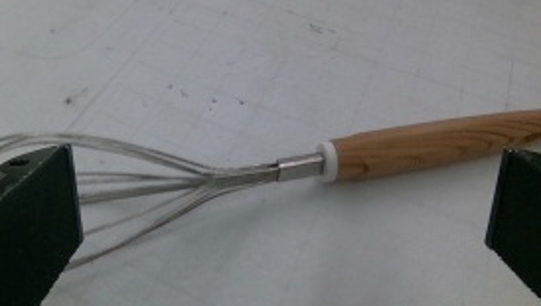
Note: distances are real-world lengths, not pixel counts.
Between the spot at pixel 113,16 and the spot at pixel 340,160, the distance is 16.6 cm.
Weighing the spot at pixel 113,16 against the spot at pixel 340,160 for camera distance, the nearer is the spot at pixel 340,160.
Between the spot at pixel 220,14 and the spot at pixel 267,196, the greater distance from the camera belongs to the spot at pixel 220,14.
The depth of the spot at pixel 299,109 is 22.0 cm.
Measured from the camera, the spot at pixel 346,36 is 25.6 cm away.
Along the camera's viewing axis, the spot at pixel 70,174 is 8.9 cm out.
Going straight from the spot at pixel 299,109 to the spot at pixel 346,36 covers 6.7 cm.
